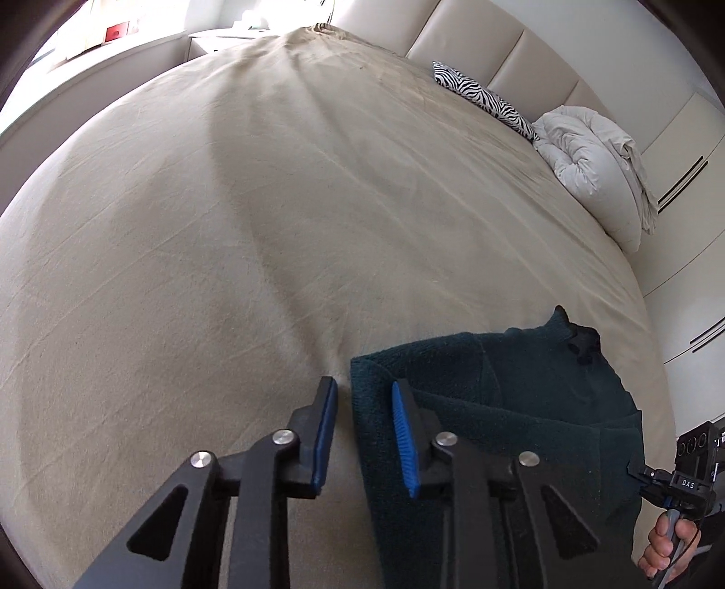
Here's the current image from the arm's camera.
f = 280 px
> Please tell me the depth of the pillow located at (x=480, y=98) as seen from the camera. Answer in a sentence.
Measured from the camera, the pillow located at (x=480, y=98) is 0.904 m away.
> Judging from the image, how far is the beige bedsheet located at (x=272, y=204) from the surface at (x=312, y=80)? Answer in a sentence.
The segment joining the beige bedsheet located at (x=272, y=204) and the surface at (x=312, y=80) has a length of 0.326 m.
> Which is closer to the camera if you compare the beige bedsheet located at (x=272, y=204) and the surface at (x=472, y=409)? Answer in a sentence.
Comparing the beige bedsheet located at (x=272, y=204) and the surface at (x=472, y=409), the smaller distance from the camera belongs to the surface at (x=472, y=409).
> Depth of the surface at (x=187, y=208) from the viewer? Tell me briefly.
The depth at the surface at (x=187, y=208) is 0.136 m.
